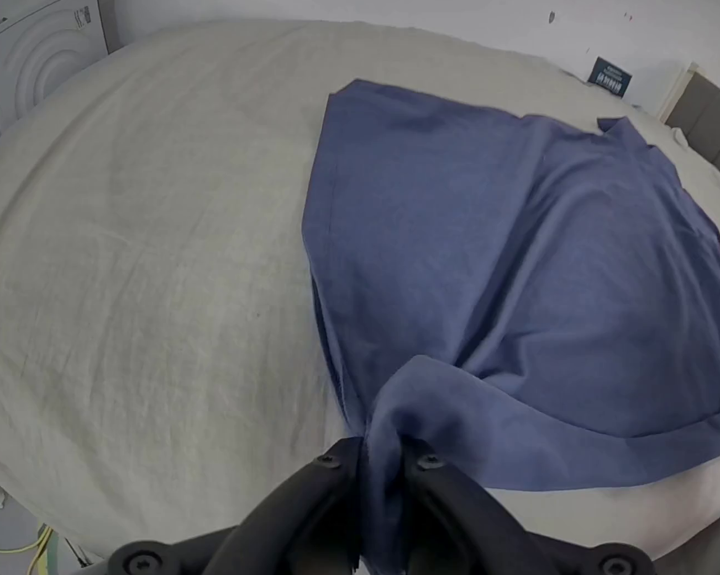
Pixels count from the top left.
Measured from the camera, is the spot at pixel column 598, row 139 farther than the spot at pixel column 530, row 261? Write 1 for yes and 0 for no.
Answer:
1
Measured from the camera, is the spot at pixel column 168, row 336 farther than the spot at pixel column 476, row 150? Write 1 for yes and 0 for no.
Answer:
0
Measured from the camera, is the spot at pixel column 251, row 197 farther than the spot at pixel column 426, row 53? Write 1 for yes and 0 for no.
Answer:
0
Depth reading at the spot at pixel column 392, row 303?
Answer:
18.6 cm.
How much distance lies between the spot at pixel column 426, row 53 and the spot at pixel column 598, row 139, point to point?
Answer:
37.3 cm.
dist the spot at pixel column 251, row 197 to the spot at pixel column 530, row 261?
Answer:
21.7 cm.
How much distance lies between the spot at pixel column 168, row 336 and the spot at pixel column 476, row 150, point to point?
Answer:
31.8 cm.
